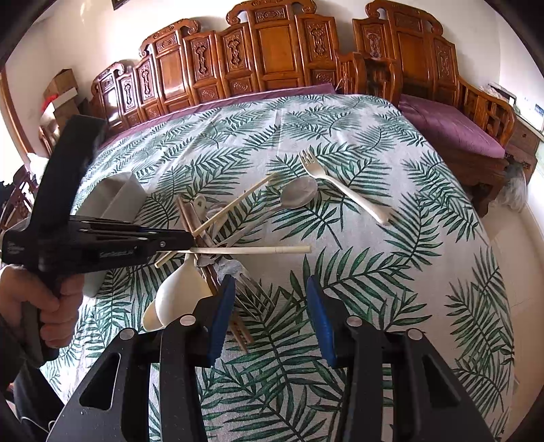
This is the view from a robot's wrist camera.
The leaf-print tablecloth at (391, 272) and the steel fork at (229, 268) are sixteen centimetres apart.
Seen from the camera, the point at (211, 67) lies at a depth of ninety-six centimetres.
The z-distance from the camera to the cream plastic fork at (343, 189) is twenty-four centimetres.
